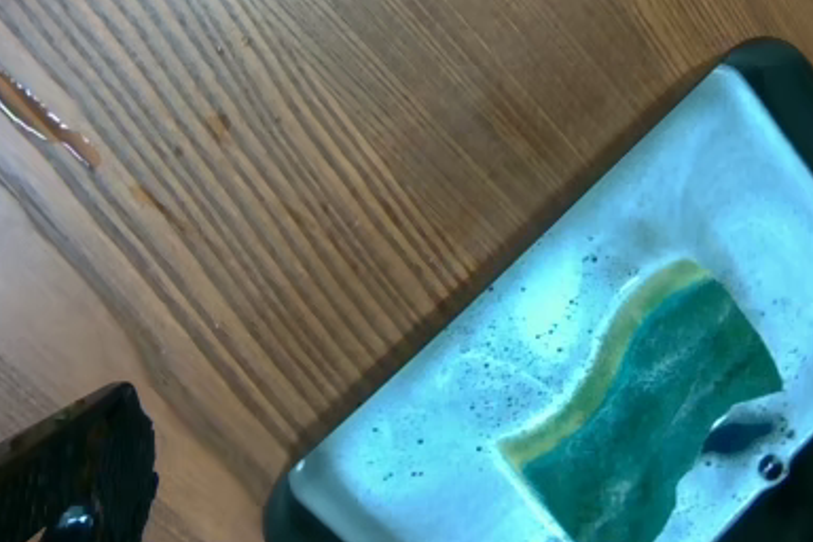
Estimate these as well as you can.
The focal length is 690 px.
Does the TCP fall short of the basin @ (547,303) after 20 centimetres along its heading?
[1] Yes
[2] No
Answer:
2
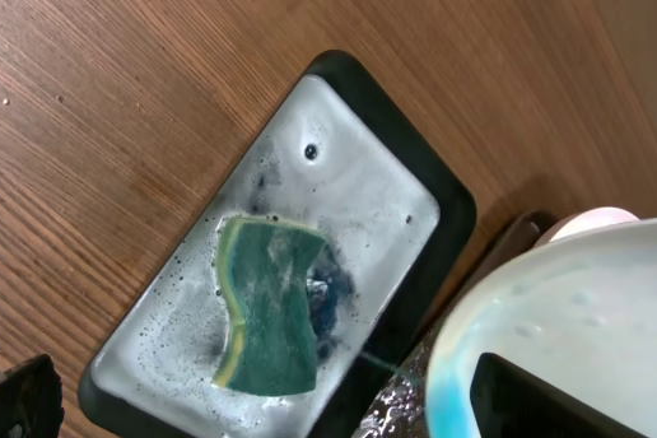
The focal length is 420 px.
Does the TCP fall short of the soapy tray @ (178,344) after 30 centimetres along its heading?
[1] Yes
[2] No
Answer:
2
